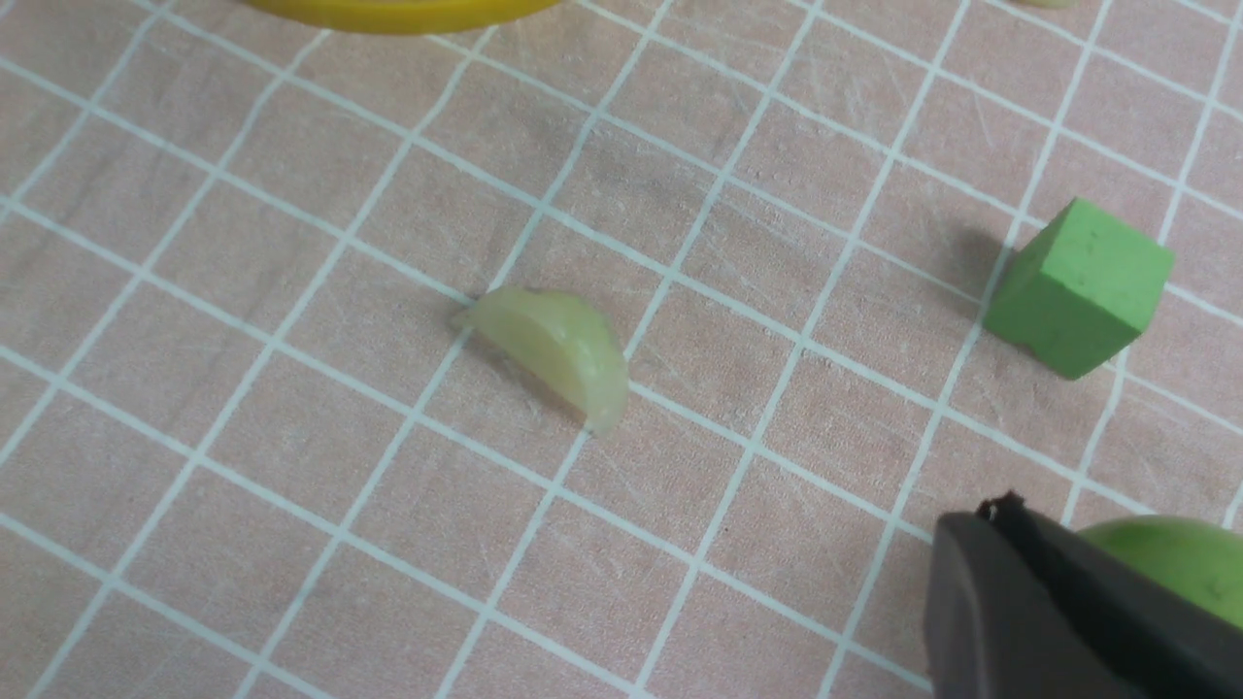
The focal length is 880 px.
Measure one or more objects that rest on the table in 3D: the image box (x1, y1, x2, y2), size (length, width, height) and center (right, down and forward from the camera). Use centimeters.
1. green cube: [984, 199, 1174, 379], [4.0, 3.9, 3.9], [14.3, -1.8, 28.1] cm

